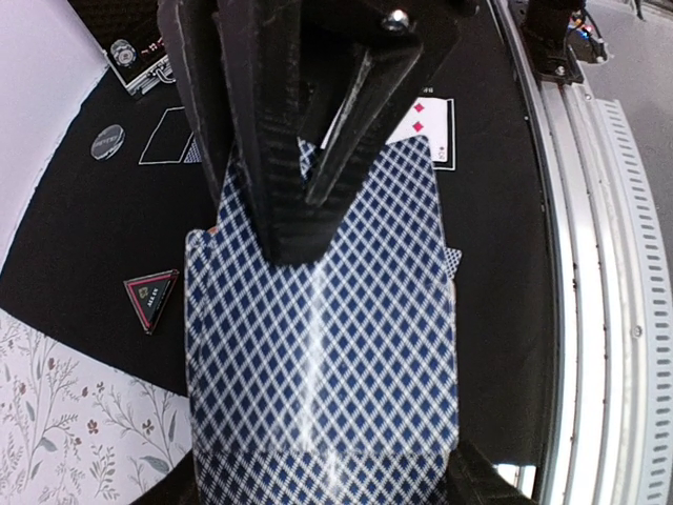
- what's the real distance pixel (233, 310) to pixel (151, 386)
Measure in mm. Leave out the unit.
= 290
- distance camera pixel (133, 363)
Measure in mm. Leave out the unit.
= 300
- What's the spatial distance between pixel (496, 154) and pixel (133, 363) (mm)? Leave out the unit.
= 408
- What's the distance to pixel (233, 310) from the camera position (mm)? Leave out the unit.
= 71
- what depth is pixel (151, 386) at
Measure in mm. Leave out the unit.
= 290
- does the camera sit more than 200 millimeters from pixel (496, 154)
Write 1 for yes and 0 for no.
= 1
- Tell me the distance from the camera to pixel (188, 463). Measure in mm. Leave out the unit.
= 63
